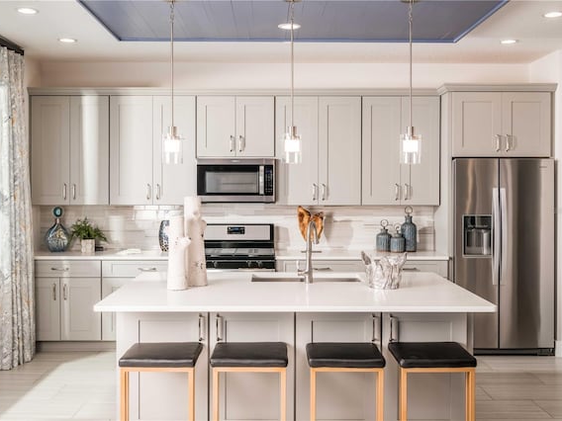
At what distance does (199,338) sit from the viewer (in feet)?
11.0

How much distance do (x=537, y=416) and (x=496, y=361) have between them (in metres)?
1.27

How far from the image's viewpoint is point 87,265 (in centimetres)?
522

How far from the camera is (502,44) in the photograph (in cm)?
497

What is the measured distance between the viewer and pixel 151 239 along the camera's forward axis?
578cm

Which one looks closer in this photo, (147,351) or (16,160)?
(147,351)

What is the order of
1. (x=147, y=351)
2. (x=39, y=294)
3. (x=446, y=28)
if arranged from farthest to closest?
(x=39, y=294) → (x=446, y=28) → (x=147, y=351)

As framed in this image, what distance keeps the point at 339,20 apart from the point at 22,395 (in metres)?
3.34

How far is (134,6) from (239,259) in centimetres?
234

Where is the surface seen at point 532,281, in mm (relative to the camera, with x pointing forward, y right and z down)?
(5183, 2117, 595)

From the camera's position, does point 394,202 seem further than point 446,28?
Yes

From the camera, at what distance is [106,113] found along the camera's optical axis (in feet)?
17.7

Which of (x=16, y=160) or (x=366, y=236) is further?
(x=366, y=236)

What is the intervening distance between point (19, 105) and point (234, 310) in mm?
2893

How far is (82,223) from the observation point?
5628 millimetres

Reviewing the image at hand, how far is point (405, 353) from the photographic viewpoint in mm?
3098

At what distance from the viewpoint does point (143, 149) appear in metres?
5.42

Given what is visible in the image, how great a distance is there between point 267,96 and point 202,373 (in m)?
2.82

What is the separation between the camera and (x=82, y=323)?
5228 mm

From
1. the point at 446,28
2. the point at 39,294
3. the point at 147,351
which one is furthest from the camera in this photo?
the point at 39,294

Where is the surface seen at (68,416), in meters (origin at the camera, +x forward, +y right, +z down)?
(3.72, -1.30, 1.26)

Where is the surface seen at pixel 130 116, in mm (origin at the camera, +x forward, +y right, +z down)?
(5418, -1342, -840)

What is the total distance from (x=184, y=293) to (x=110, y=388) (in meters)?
1.34
